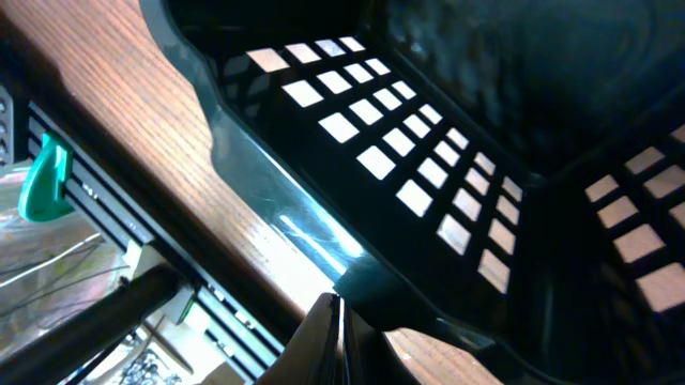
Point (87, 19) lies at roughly 20.7cm from the camera.
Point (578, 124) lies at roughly 12.2cm from the camera.
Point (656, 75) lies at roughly 10.7cm from the camera.
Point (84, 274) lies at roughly 188.5cm from the camera.
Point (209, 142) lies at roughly 19.9cm from the camera.
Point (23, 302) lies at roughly 168.5cm from the camera.
